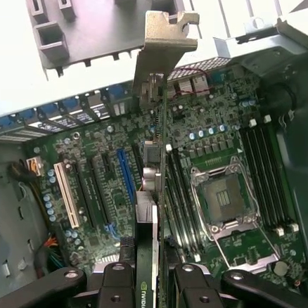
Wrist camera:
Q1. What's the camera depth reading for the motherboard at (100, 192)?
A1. I'd estimate 14.3 inches.

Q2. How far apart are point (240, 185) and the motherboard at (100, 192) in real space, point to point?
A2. Around 7.4 inches.

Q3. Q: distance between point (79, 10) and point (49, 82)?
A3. Around 8.5 inches, point to point.

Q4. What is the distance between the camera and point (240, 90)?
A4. 15.0 inches, roughly.

